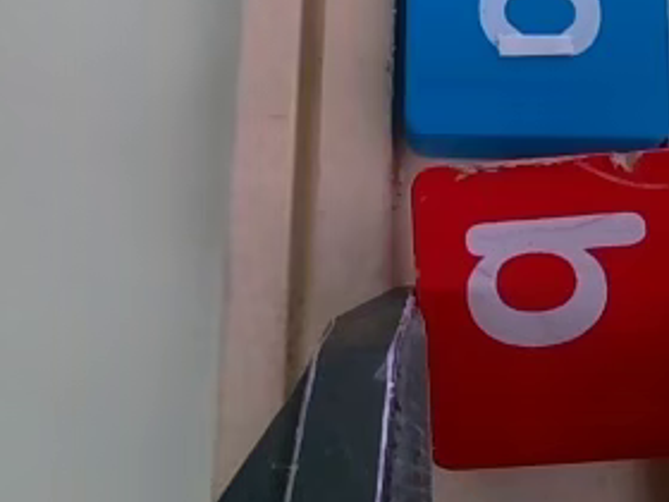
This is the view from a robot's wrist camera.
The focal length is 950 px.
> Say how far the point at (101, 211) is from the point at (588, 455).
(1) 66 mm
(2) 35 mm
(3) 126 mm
1
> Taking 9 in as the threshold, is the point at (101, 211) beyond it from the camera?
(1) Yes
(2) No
2
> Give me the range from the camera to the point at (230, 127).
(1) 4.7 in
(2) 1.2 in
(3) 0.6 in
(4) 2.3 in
1
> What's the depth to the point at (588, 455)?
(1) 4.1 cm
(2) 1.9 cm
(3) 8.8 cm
3
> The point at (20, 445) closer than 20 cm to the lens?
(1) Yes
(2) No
1
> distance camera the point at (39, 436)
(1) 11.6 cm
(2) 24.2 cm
1
